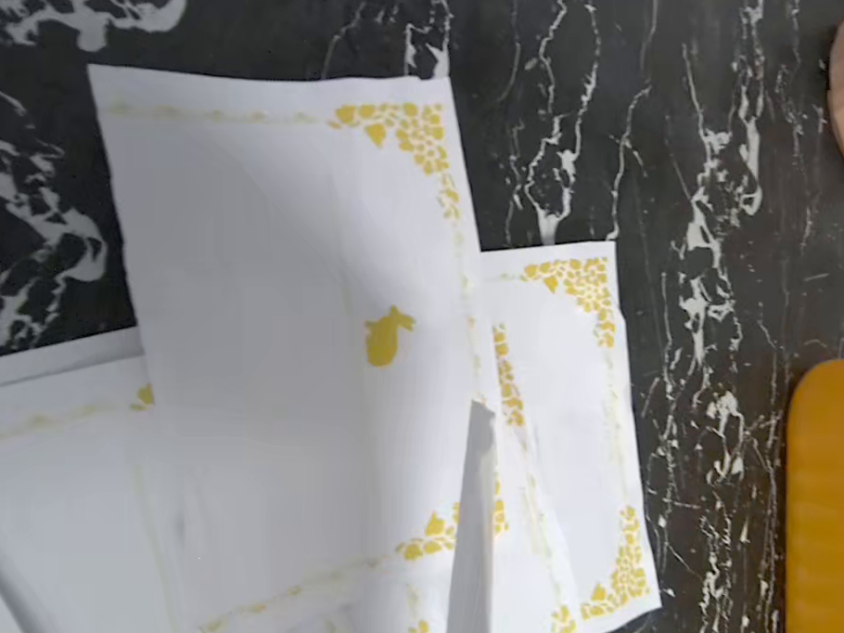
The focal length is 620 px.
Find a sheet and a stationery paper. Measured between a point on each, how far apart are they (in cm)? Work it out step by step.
Sheet: at (290, 192), depth ≈ 17.7 cm
Stationery paper: at (550, 289), depth ≈ 24.2 cm
Difference across the image ≈ 8.2 cm
Depth difference = 24.2 - 17.7 = 6.5 cm
Distance = sqrt(difference across the image^2 + depth difference^2) = sqrt(8.2^2 + 6.5^2) = 10.5 cm
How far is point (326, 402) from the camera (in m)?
0.18
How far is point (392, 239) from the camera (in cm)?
19.0
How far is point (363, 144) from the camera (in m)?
0.18
